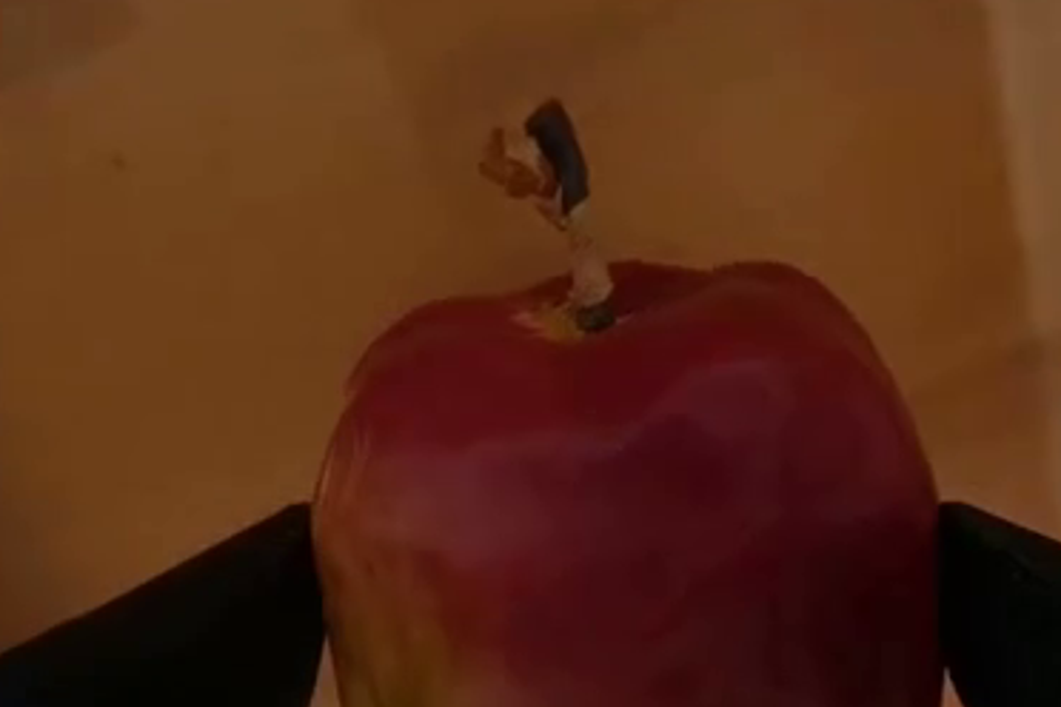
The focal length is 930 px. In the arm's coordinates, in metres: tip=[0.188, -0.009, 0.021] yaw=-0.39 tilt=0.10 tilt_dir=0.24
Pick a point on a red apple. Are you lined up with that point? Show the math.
Red apple: pixel (628, 503)
Spot straight below the gripper: (642, 549)
Offset right in the image ≈ -0.005 m
Offset up in the image ≈ 0.017 m
Image right, in the arm's axes = (cos(yaw), sin(yaw)) = (cos(-0.39), sin(-0.39)) = (0.925, -0.380)
Image up, in the arm's axes = (-sin(yaw), cos(yaw)) = (0.380, 0.925)
Move = offset right * image right + offset up * image up = -0.005 * (0.925, -0.380) + 0.017 * (0.380, 0.925) = (0.002, 0.018) m
Target = tip + move = (0.188, -0.009) + (0.002, 0.018) = (0.190, 0.009) m
Length of the move = sqrt(0.002^2 + 0.018^2) = 0.018 m
Lined up (within 0.02 m)? 0.018 < 0.02, so yes
